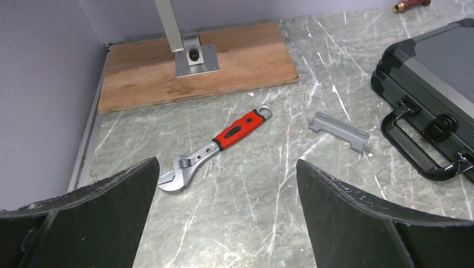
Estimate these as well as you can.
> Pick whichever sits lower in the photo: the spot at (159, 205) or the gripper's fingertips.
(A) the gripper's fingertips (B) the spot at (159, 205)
B
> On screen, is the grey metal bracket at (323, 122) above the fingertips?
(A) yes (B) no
A
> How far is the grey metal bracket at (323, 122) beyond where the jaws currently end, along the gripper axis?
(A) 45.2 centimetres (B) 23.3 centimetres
B
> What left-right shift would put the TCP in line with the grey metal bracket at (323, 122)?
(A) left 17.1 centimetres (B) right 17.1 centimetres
B
